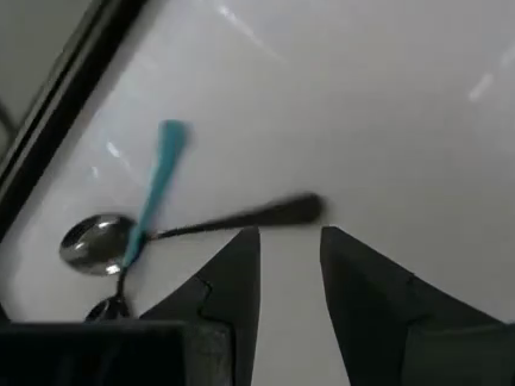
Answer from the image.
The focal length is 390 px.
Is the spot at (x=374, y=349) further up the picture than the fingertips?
No.
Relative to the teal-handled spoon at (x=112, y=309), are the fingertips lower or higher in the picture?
The fingertips are higher in the picture.
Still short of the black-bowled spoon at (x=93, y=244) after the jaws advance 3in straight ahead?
yes
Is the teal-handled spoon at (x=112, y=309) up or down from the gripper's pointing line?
The gripper should go down.
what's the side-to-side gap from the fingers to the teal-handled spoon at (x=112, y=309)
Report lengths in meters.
That's 0.104m to the left.
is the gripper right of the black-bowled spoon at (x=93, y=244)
yes
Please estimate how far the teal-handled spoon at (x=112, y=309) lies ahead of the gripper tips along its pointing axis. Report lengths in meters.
Around 0.106m to go.
